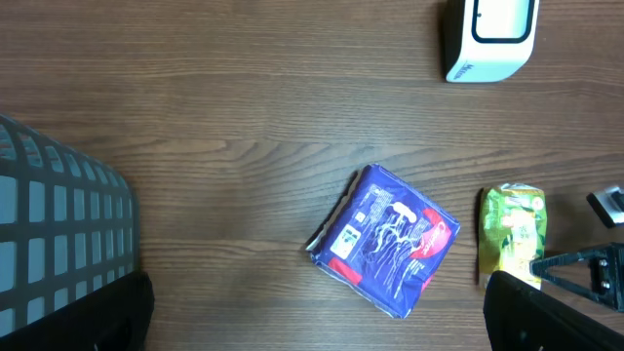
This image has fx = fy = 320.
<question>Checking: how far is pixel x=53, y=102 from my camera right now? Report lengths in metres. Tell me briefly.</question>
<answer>Measured from the camera, pixel x=53, y=102 is 0.394 metres away.</answer>
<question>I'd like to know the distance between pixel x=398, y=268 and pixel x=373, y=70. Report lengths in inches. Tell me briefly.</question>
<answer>From pixel x=398, y=268 to pixel x=373, y=70 it is 10.1 inches.</answer>
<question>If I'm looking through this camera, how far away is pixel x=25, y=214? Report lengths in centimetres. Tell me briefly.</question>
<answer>The z-distance from the camera to pixel x=25, y=214 is 18.8 centimetres.</answer>
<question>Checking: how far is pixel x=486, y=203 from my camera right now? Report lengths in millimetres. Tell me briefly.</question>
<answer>In camera coordinates, pixel x=486, y=203 has a depth of 390 millimetres.</answer>
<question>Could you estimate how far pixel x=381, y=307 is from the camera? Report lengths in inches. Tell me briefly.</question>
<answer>The depth of pixel x=381, y=307 is 13.4 inches.</answer>
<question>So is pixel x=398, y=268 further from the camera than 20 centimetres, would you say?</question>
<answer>yes</answer>
